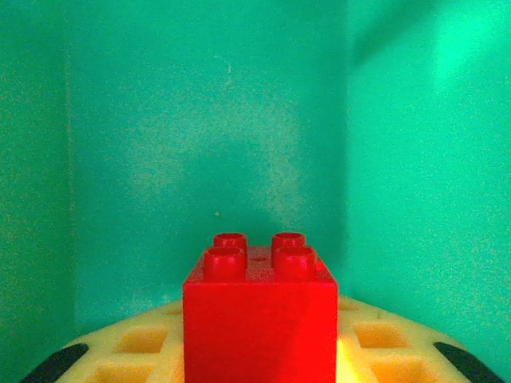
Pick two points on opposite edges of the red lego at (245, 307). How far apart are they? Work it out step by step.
Real span ≈ 2.9 cm
Opposite edges: (184, 307), (336, 307)
Span in the image = 336 − 184 = 152 px
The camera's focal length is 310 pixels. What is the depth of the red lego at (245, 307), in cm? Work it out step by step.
Depth = focal length × real span ÷ span in the image = 310 × 2.9 ÷ 152 = 5.9 cm
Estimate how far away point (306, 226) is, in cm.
11.4
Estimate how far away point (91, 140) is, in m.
0.104
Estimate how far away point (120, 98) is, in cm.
10.4
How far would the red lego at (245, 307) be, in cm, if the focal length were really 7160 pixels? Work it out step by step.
Depth = focal length × real span ÷ span in the image = 7160 × 2.9 ÷ 152 = 136.6 cm
